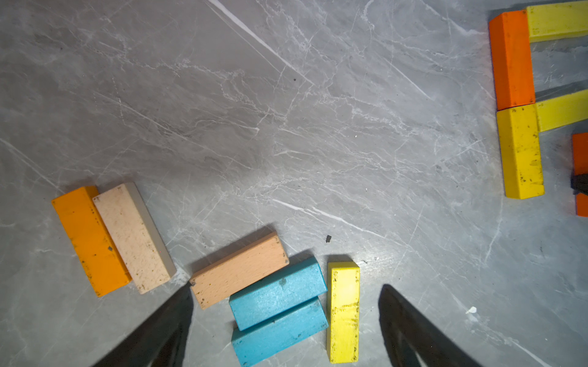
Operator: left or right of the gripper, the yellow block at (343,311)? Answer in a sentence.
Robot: For the yellow block at (343,311), it's right.
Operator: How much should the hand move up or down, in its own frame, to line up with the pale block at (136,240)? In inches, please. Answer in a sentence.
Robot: The gripper's vertical error to the pale block at (136,240), expressed in its own frame, is 1.4in down.
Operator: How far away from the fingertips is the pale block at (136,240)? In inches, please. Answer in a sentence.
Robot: Distance is 6.1in.
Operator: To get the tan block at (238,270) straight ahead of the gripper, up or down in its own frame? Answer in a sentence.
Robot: To aim directly at the tan block at (238,270), the end effector must shift, in its own frame, down.
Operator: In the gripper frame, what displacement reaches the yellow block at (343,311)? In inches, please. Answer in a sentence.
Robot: It's 2.2in to the right, 4.4in down and 2.5in forward in the gripper's frame.
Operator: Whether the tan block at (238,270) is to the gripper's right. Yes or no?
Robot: No
